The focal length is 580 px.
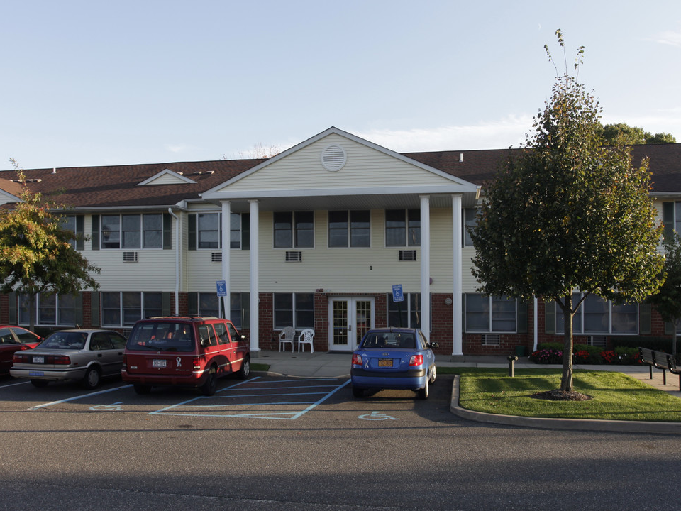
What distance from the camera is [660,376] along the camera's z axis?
14.6 m

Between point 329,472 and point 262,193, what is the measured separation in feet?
43.7

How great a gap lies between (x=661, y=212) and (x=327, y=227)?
453 inches

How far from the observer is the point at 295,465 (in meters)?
7.16

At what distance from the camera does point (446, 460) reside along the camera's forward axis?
7.36 meters

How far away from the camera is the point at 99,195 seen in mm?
23695

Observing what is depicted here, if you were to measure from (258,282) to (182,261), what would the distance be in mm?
3408

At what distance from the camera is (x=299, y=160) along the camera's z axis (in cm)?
1904

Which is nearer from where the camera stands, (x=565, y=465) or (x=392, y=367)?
(x=565, y=465)

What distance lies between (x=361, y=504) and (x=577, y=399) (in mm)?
6734

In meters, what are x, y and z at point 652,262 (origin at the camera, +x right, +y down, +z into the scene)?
(6.00, 0.13, 11.06)

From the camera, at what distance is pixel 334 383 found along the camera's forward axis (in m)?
14.3

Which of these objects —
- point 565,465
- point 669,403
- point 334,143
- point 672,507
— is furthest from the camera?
point 334,143

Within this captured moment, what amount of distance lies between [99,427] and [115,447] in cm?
146

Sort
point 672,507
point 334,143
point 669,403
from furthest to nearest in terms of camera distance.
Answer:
1. point 334,143
2. point 669,403
3. point 672,507

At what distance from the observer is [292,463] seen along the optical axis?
7224 mm

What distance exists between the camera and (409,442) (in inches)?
329

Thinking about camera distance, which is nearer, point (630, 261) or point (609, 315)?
point (630, 261)

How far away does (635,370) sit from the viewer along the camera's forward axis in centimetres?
1602

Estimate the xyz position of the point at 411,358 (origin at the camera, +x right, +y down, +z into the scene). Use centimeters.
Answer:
(141, 204, 1137)

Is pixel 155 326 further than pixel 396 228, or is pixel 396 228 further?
pixel 396 228

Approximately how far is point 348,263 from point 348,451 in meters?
13.6

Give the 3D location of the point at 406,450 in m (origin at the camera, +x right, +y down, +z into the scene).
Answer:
(0.90, 2.67, 7.92)
